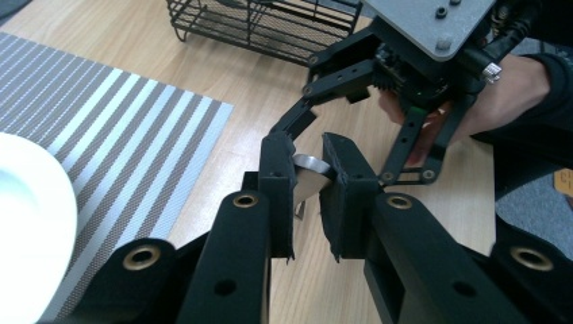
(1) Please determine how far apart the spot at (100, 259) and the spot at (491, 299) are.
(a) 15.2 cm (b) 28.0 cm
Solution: (b)
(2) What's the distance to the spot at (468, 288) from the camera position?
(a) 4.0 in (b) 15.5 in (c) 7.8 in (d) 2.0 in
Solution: (d)
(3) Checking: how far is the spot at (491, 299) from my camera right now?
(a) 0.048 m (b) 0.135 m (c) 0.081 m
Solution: (a)
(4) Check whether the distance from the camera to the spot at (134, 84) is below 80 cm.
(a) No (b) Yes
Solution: (b)
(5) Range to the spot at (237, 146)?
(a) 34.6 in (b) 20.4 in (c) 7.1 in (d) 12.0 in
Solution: (d)
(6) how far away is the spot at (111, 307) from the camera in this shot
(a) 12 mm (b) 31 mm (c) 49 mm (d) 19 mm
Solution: (c)
